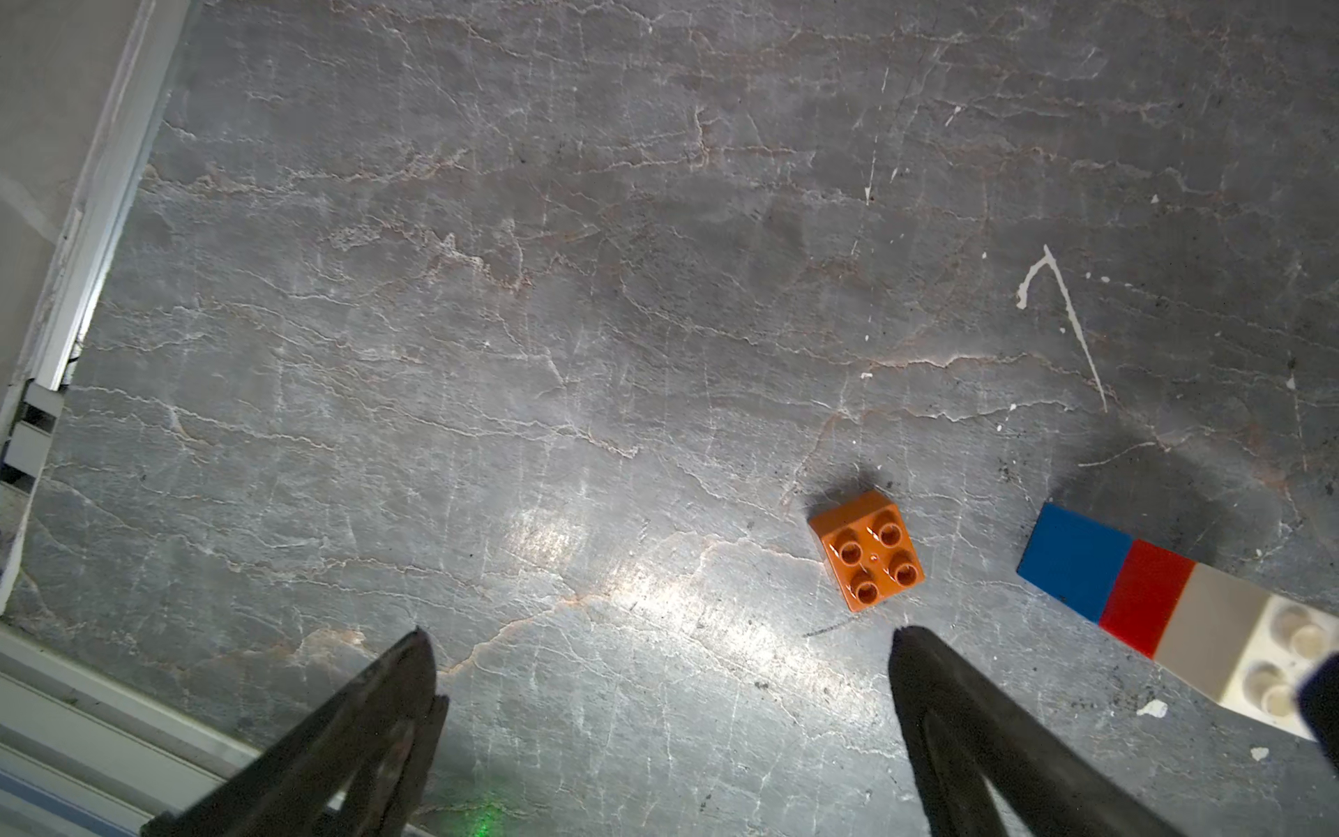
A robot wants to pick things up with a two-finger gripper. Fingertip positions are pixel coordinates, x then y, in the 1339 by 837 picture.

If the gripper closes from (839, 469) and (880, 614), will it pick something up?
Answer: Yes

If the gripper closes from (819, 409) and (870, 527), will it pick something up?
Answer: No

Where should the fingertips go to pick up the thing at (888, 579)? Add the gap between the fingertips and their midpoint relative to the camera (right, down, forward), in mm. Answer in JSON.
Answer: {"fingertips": [[799, 573], [918, 515]], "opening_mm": 54, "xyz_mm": [78, 55, 194]}

